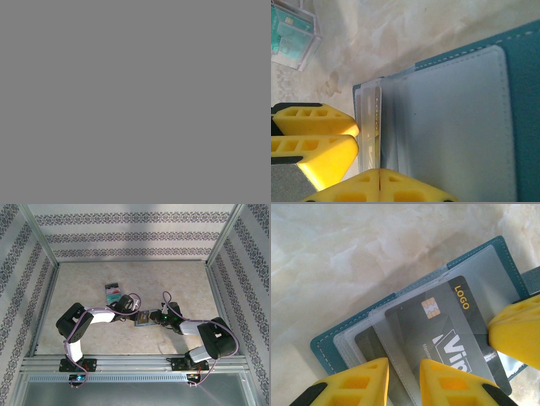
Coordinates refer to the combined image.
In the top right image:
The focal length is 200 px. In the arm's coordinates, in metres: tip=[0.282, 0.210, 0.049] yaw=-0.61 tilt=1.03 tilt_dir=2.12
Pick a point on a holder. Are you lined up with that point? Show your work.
Holder: pixel (525, 132)
Spot straight below the gripper: (425, 164)
Offset right in the image: about 0.047 m
Offset up in the image: about 0.028 m
Image right, in the arm's axes = (cos(yaw), sin(yaw)) = (cos(-0.61), sin(-0.61)) = (0.820, -0.573)
Image up, in the arm's axes = (-sin(yaw), cos(yaw)) = (0.573, 0.820)
Move = offset right * image right + offset up * image up = 0.047 * (0.820, -0.573) + 0.028 * (0.573, 0.820) = (0.055, -0.004) m
Goal = tip + move = (0.282, 0.210) + (0.055, -0.004) = (0.337, 0.206) m
Length of the move = sqrt(0.055^2 + (-0.004)^2) = 0.055 m
Lined up (within 0.02 m)? 0.055 >= 0.02, so no
